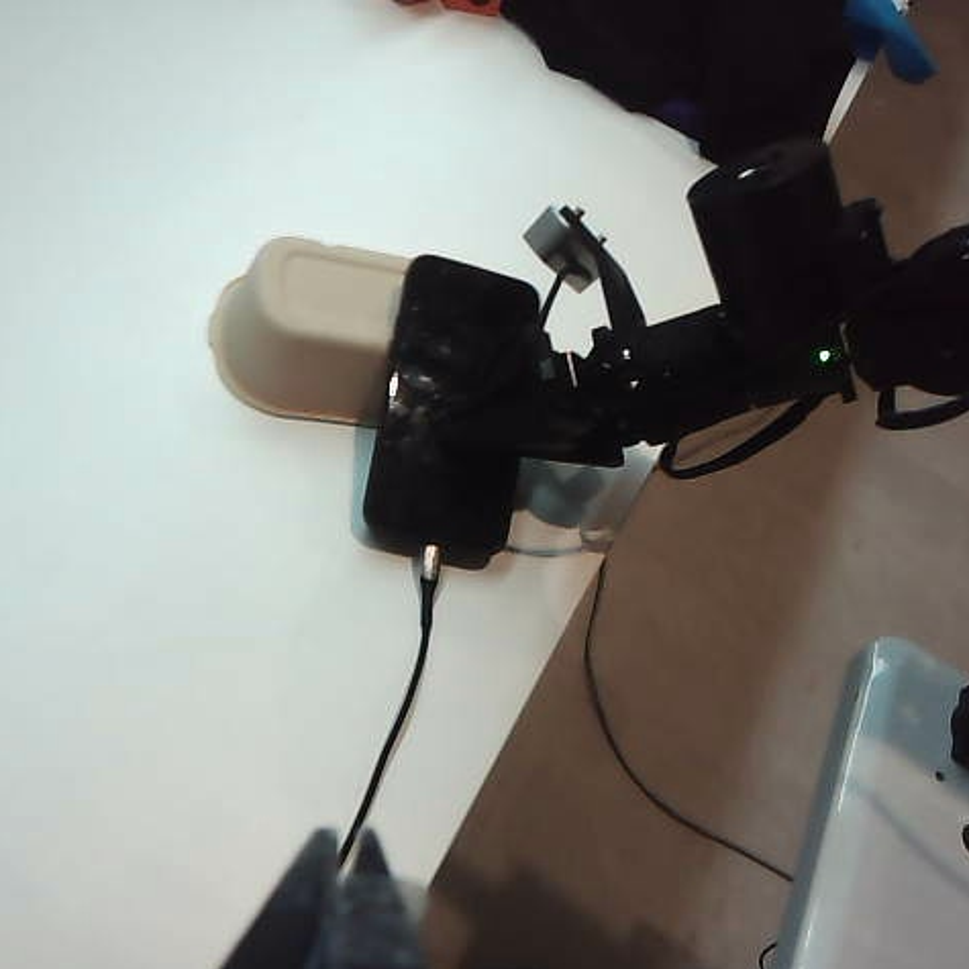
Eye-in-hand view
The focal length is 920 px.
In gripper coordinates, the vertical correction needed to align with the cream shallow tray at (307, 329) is 9.0 cm down.
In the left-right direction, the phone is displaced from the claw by 1.0 cm to the right.
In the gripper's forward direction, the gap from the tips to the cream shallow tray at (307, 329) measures 42.5 cm.
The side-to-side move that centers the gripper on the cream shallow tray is 6.6 cm to the left.
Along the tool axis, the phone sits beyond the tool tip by 38.8 cm.
